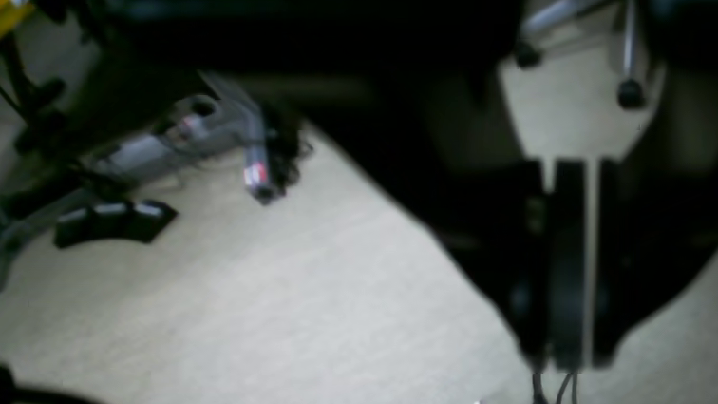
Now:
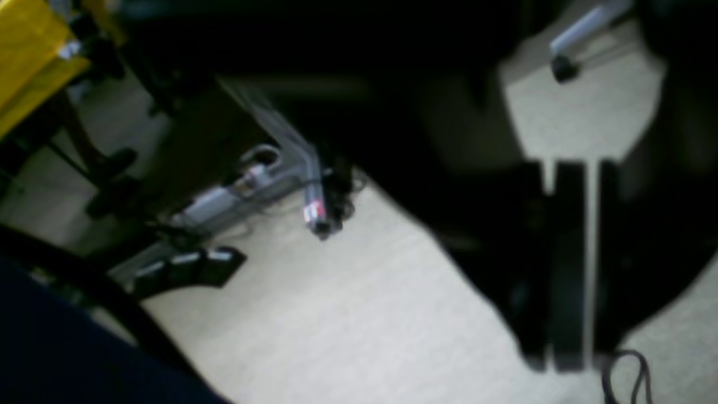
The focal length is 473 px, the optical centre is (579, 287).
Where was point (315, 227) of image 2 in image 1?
[257, 192]
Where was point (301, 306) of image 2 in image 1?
[234, 273]
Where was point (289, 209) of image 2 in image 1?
[227, 167]
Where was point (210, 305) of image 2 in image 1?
[136, 261]
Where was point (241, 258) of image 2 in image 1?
[172, 214]
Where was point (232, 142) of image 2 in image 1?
[162, 81]
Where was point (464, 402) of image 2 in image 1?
[402, 388]
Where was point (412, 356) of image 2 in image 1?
[351, 338]
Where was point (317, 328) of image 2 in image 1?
[251, 298]
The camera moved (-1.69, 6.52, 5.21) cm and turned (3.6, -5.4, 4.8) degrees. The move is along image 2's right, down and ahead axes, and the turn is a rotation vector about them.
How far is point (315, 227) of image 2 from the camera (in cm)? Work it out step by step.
Same point in image 1: (257, 192)
Lens distortion: too large to triangulate
Estimated depth ≈ 140.8 cm
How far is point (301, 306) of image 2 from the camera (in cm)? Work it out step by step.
Same point in image 1: (234, 273)
Lens distortion: too large to triangulate
Estimated depth ≈ 127.9 cm
